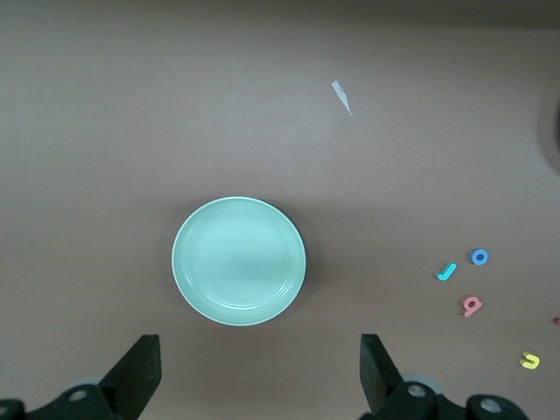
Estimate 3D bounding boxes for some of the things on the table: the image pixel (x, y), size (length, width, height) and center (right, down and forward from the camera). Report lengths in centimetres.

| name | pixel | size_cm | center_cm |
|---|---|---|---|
| mint green plate | [236, 261] | [19.3, 19.2, 2.2] | [-6.2, 7.8, 51.4] |

